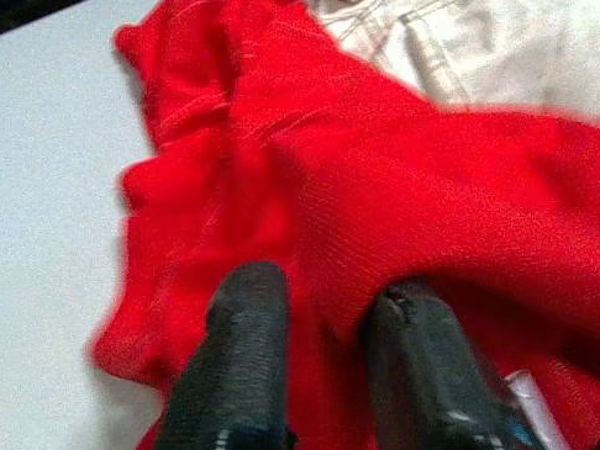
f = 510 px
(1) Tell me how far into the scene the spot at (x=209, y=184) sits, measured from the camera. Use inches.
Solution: 12.1 in
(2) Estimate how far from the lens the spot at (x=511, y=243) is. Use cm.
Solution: 8.7 cm
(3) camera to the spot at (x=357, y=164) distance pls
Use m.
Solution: 0.106 m
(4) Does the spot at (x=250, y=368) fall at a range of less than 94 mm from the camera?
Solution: Yep
